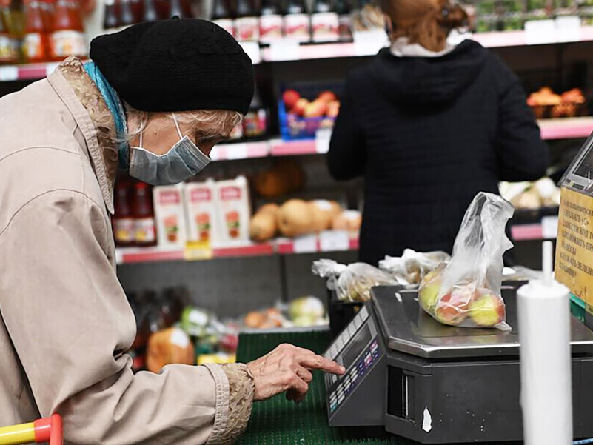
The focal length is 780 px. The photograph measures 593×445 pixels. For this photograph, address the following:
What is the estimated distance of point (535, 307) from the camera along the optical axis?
2.58 feet

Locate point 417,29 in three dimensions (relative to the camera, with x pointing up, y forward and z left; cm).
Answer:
(58, 238, -37)

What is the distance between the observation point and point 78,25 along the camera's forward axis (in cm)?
384

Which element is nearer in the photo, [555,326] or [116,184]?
[555,326]

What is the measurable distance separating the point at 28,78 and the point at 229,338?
1.54 metres

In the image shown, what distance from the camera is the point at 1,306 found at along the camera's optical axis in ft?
3.84

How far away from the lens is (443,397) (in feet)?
4.21

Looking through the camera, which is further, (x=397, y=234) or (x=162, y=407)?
(x=397, y=234)

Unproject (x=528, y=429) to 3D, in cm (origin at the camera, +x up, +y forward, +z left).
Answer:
(-22, 81, -24)

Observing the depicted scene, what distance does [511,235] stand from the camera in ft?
8.68

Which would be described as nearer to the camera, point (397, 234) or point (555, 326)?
point (555, 326)

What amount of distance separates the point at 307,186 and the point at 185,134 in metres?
2.74

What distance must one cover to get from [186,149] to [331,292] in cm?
68

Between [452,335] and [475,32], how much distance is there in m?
2.42

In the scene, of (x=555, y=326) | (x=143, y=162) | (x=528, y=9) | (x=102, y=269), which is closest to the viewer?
(x=555, y=326)

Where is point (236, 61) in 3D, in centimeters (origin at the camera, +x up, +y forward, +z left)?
(28, 138, 11)

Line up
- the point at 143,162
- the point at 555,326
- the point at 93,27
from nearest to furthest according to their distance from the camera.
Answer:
the point at 555,326 < the point at 143,162 < the point at 93,27

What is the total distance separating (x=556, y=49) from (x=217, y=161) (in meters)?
1.84

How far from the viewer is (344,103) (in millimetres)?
2563

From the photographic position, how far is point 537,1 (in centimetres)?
341

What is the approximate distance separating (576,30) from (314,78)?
1356mm

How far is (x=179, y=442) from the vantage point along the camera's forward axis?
128 cm

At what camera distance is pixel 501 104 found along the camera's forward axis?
2.46m
